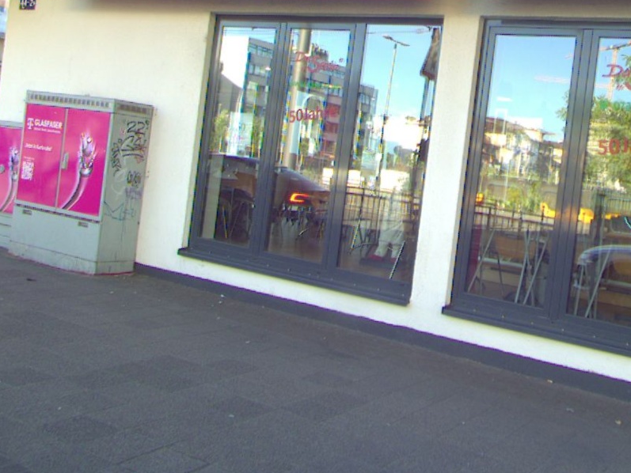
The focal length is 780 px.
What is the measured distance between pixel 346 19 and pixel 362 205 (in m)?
3.05

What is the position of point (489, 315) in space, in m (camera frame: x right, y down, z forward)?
(1.40, 0.61, 6.21)

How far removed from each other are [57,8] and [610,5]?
647 cm

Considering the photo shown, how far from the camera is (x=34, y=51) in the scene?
9.59 m

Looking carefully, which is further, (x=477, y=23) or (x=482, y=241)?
(x=482, y=241)

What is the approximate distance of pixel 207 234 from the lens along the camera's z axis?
833 centimetres

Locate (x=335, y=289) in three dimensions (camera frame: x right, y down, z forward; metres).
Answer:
(0.19, 0.45, 6.96)

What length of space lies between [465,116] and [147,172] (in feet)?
12.0

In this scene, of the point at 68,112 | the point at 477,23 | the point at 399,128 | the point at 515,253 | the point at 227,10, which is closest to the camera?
the point at 477,23

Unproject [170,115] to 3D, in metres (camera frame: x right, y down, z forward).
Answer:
(-1.48, -1.22, 8.27)

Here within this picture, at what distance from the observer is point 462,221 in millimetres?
6412

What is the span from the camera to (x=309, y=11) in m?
7.21

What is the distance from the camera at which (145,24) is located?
851 centimetres

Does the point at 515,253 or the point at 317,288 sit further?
the point at 317,288

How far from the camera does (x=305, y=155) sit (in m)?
14.9

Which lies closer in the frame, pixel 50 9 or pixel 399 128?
pixel 50 9

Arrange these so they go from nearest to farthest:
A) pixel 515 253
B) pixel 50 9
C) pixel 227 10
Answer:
pixel 515 253
pixel 227 10
pixel 50 9

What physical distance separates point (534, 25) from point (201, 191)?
3760 mm

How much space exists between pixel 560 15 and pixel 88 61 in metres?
5.49

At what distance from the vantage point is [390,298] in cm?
670

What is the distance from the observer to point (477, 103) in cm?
629

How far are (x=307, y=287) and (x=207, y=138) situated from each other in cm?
193

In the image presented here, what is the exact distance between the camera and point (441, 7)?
640 cm
